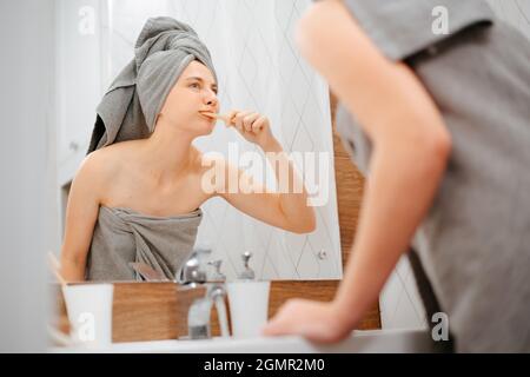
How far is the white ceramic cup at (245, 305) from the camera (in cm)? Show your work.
Opposite edges: (247, 280), (247, 338)
True span ≈ 10.8 cm
Span in the image = 338 - 280 = 58 px
Focal length ≈ 570 px
Distance from the camera = focal length × true span / span in the image = 570 × 10.8 / 58 = 106.1 cm
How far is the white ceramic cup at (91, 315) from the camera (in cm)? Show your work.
Opposite edges: (89, 283), (89, 347)
True span ≈ 11.2 cm
Span in the image = 347 - 283 = 64 px
Distance from the camera = focal length × true span / span in the image = 570 × 11.2 / 64 = 99.8 cm
